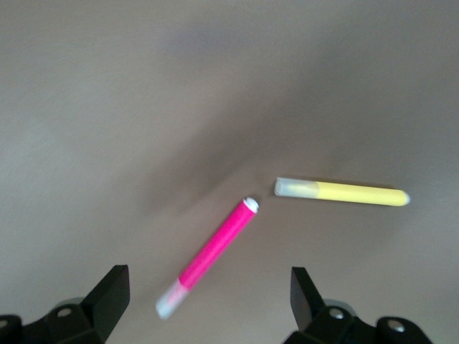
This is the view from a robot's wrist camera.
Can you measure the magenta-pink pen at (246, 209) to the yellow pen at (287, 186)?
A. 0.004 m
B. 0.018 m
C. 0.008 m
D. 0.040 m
D. 0.040 m
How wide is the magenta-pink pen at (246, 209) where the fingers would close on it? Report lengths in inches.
0.6 in
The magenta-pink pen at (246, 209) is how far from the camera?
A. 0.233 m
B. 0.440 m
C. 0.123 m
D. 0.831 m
A. 0.233 m
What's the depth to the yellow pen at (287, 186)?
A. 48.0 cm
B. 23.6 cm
B. 23.6 cm
